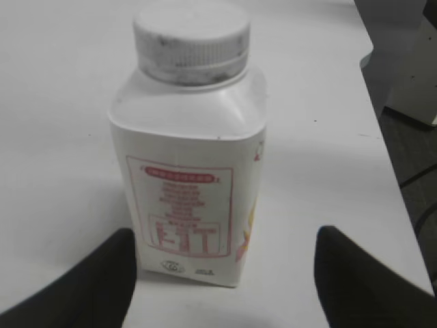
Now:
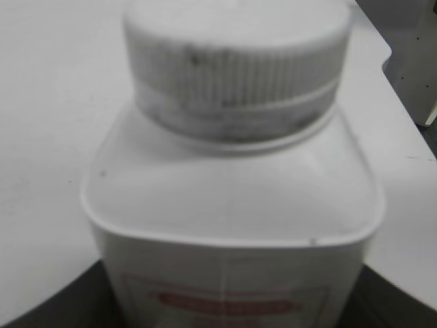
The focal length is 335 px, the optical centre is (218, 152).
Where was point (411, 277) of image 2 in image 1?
[334, 215]
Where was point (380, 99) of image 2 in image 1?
[351, 89]
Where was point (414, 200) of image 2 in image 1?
[353, 166]
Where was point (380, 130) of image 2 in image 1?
[343, 113]
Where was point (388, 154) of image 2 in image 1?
[344, 131]
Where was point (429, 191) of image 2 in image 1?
[368, 161]
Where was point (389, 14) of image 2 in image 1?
[395, 14]
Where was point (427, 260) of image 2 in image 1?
[350, 206]
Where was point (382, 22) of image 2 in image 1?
[388, 21]
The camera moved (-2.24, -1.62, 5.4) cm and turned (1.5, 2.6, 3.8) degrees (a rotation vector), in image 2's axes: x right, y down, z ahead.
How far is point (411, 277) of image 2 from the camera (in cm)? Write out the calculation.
Same point in image 1: (334, 215)
Lens distortion: small
Corrected for the turn = (334, 215) rotated by (-1.5, -2.6, -3.8) degrees = (322, 216)
Disparity in x = 322 − 411 = -89 px
Pixels from centre = 322 − 218 = 104 px
Depth = (focal length × move right − pixels from centre × move ahead) ÷ disparity = (335 × (-2.24) − 104 × 5.4) ÷ (-89) = (-750.4 − 561.6) ÷ (-89) = -1312 ÷ (-89) = 14.7 cm
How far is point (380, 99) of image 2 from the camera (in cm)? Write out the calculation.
Same point in image 1: (351, 89)
Lens distortion: small
Corrected for the turn = (351, 89) rotated by (-1.5, -2.6, -3.8) degrees = (329, 91)
Disparity in x = 329 − 380 = -51 px
Pixels from centre = 329 − 218 = 111 px
Depth = (focal length × move right − pixels from centre × move ahead) ÷ disparity = (335 × (-2.24) − 111 × 5.4) ÷ (-51) = (-750.4 − 599.4) ÷ (-51) = -1349.8 ÷ (-51) = 26.5 cm
